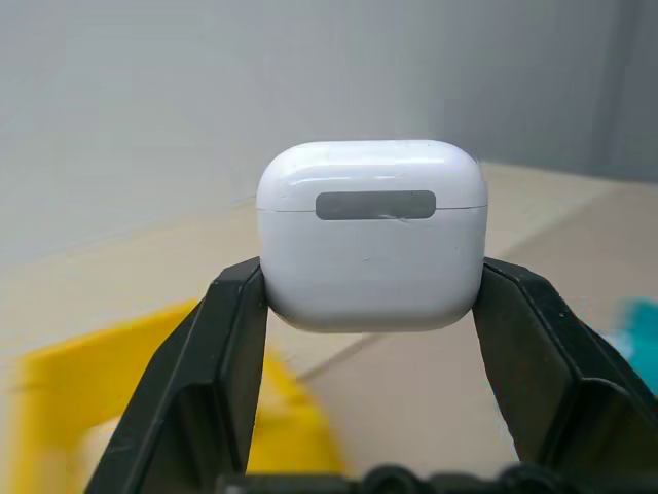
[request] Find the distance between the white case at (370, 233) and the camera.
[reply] 8.3 cm
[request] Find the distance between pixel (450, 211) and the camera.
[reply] 8.1 cm
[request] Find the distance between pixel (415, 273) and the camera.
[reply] 8.4 cm
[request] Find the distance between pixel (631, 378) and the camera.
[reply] 6.0 cm
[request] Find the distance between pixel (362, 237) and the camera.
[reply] 8.3 cm
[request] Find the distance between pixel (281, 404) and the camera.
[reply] 17.6 cm
